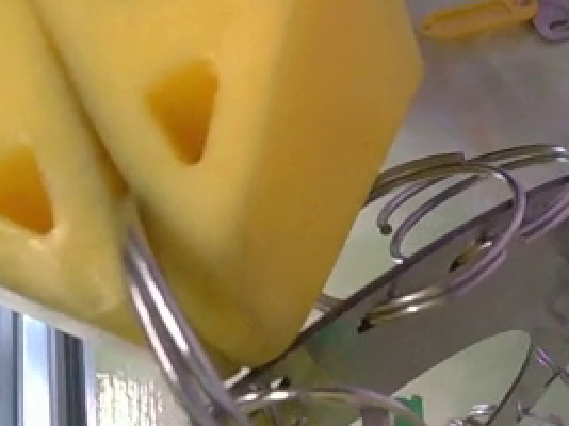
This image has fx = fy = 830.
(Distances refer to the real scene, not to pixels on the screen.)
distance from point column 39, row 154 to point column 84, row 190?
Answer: 4 mm.
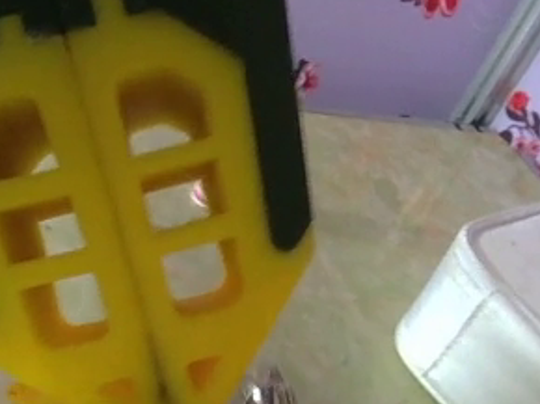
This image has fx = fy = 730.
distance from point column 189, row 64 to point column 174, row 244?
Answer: 23 mm.
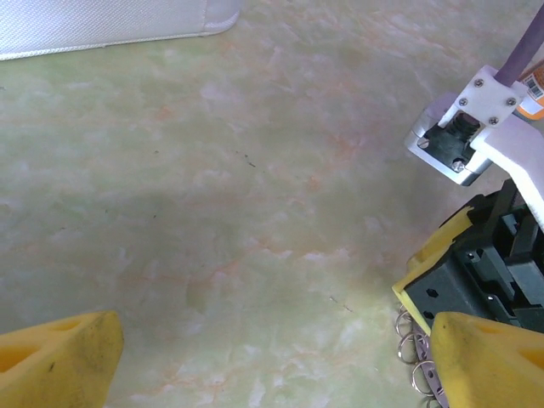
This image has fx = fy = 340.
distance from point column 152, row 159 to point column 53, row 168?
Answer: 58 mm.
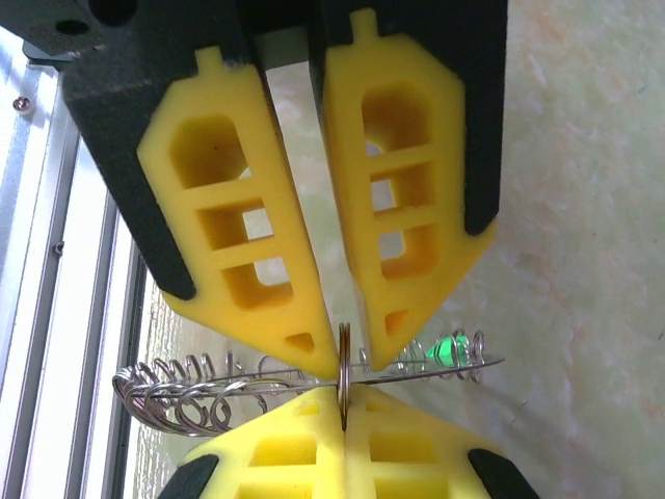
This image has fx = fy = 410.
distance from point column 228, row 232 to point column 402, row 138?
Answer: 36 mm.
